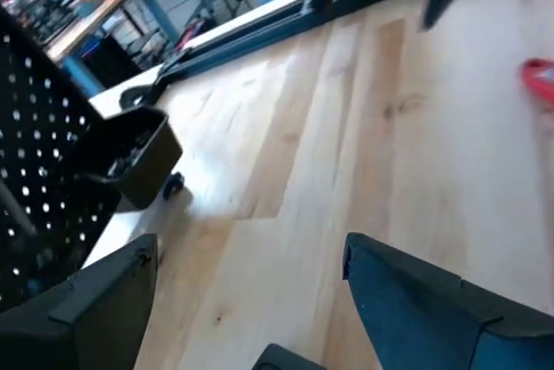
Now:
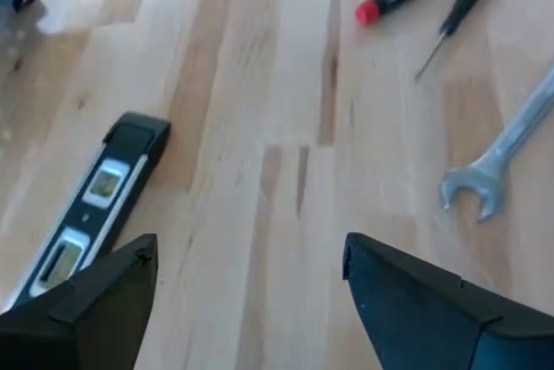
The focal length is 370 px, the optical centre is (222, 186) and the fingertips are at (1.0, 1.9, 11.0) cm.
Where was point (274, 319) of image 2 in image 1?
out of view
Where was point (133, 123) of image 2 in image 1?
[281, 367]
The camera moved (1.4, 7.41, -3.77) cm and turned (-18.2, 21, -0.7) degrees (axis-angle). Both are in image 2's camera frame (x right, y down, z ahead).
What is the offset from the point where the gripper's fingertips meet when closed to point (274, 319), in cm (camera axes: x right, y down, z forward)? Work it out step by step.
Match in image 1: out of view, so can't triangulate
Depth ≈ 19.2 cm
Right of the camera = (x - centre x) × depth / focal length = (274 - 222) × 19.2 / 370 = 2.7 cm
Down from the camera = (y - centre y) × depth / focal length = (319 - 186) × 19.2 / 370 = 6.9 cm
From the fingertips = (right, down, depth) - fingertips = (2.7, 6.9, 19.2) - (1.0, 1.9, 11.0) = (1.7, 5.0, 8.2) cm
Would closing now pinch that exact spot? no
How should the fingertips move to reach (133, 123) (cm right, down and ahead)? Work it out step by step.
Match in image 1: (281, 367)
Lens distortion: small
Without the rotation = (281, 367) rotated by (18.2, -21, 0.7) degrees = (142, 237)
Disparity in y = 237 - 123 = 114 px
Pixels from centre = 237 - 186 = 51 px
Depth = (focal length × move down - pixels from centre × move ahead) / disparity = (370 × 7.41 - 51 × (-3.77)) / 114 = (2741.7 - (-192.27)) / 114 = 2933.97 / 114 = 25.7 cm
Right of the camera = (x - centre x) × depth / focal length = (133 - 222) × 25.7 / 370 = -6.2 cm
Down from the camera = (y - centre y) × depth / focal length = (123 - 186) × 25.7 / 370 = -4.4 cm
From the fingertips = (right, down, depth) - fingertips = (-6.2, -4.4, 25.7) - (1.0, 1.9, 11.0) = (-7.2, -6.3, 14.7) cm
Would closing now pinch that exact spot? no
